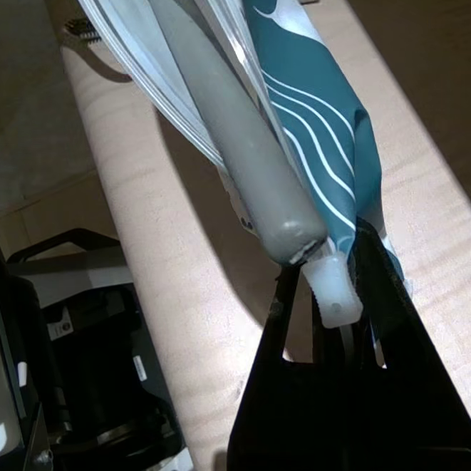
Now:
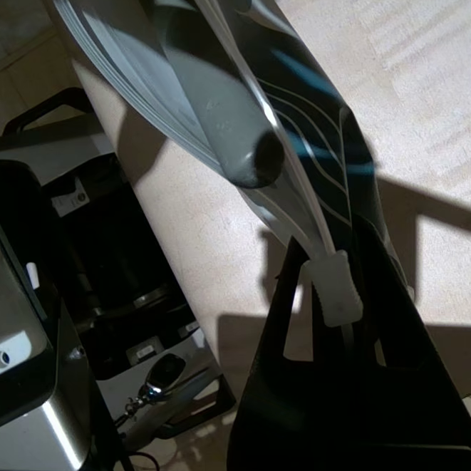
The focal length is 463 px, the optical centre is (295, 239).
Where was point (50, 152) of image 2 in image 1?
[47, 281]
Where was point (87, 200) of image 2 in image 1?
[71, 330]
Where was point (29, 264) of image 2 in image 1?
[21, 363]
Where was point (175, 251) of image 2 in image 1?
[163, 337]
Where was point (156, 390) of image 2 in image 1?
out of view
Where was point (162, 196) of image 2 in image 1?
[159, 293]
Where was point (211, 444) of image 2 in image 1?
out of view
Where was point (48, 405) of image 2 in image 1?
out of view
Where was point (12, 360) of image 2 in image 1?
out of view
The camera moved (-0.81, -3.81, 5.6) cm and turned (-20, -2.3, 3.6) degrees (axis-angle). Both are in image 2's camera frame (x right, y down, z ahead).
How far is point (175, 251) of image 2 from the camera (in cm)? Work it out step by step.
Match in image 1: (163, 337)
Lens distortion: small
Corrected for the turn = (163, 337) rotated by (20, 2.3, -3.6) degrees = (186, 181)
Shift in y = 181 - 251 = -70 px
Pixels from centre = 181 - 239 = -58 px
Depth = (focal length * move down - pixels from centre * move ahead) / shift = (463 * (-3.81) - (-58) * 5.6) / (-70) = (-1764.03 - (-324.8)) / (-70) = -1439.23 / (-70) = 20.6 cm
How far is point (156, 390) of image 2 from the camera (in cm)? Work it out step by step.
Match in image 1: out of view, so can't triangulate
Estimated depth ≈ 42.4 cm
